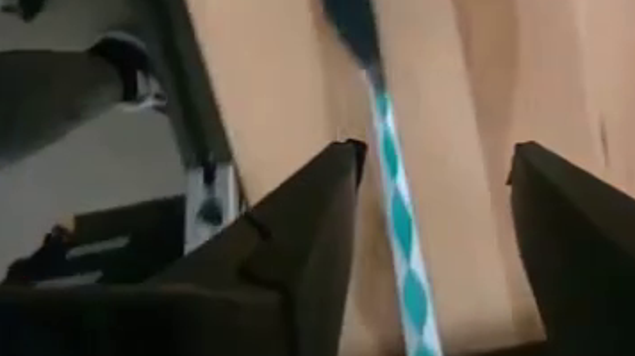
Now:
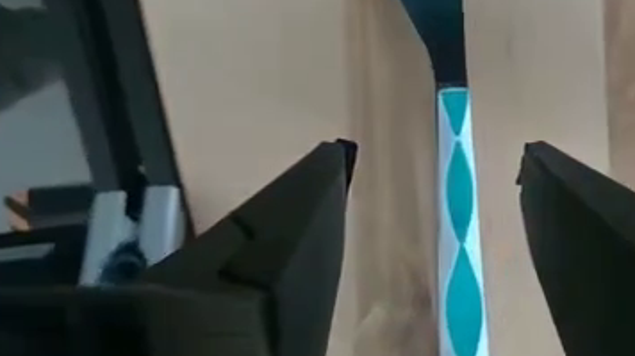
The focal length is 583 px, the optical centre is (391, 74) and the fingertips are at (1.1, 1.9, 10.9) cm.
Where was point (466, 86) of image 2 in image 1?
[389, 94]
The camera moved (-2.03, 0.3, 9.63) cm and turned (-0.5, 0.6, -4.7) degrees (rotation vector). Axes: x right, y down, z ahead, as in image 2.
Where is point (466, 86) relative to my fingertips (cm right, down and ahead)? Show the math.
Same point in image 1: (389, 94)
Lens distortion: small
Corrected for the turn = (389, 94) rotated by (0.5, -0.6, 4.7) degrees = (381, 88)
Parallax in x = 381 - 466 = -85 px
Pixels from centre = 381 - 391 = -10 px
Depth = (focal length × move right - pixels from centre × move ahead) / parallax = (583 × (-2.03) - (-10) × 9.63) / (-85) = (-1183.49 - (-96.3)) / (-85) = -1087.19 / (-85) = 12.8 cm
Right of the camera = (x - centre x) × depth / focal length = (466 - 391) × 12.8 / 583 = 1.6 cm
Down from the camera = (y - centre y) × depth / focal length = (86 - 74) × 12.8 / 583 = 0.3 cm
Offset = (right, down, depth) - fingertips = (1.6, 0.3, 12.8) - (1.1, 1.9, 10.9) = (0.5, -1.6, 1.9) cm
Is that point where the fingertips would close? no
